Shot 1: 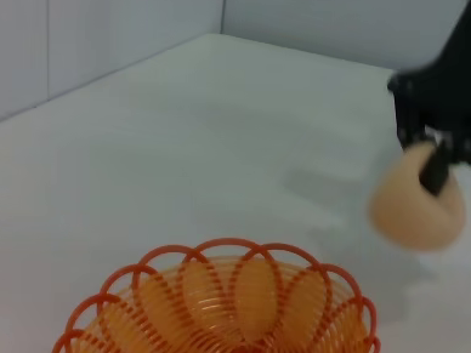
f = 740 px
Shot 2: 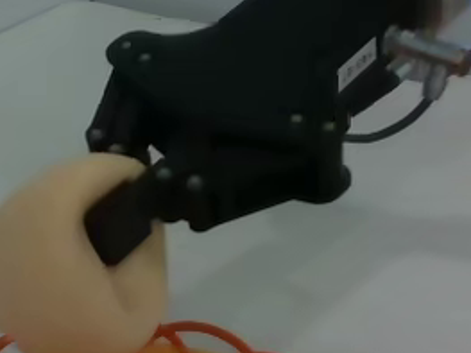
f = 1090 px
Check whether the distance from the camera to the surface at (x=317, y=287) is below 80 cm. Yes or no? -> yes
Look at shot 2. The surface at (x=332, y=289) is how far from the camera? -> Maybe 57.3 cm.
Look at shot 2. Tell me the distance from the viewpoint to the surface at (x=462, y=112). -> Estimated at 85.2 cm.
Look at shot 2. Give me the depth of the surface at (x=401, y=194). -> It's 69.6 cm away.
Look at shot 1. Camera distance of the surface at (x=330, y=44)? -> 96.1 cm or so.
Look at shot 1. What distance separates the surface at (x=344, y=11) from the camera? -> Depth: 93.7 cm.
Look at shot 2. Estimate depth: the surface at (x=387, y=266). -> I'd say 60.6 cm.
